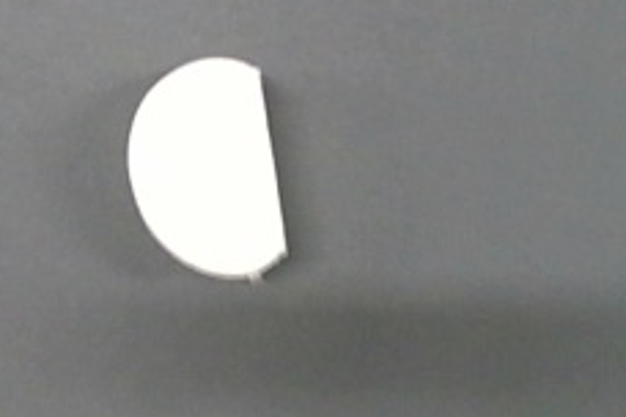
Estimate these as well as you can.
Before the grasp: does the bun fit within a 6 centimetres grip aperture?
Yes.
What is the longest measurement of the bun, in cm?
6.5 centimetres.
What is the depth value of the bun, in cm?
31.7 centimetres.
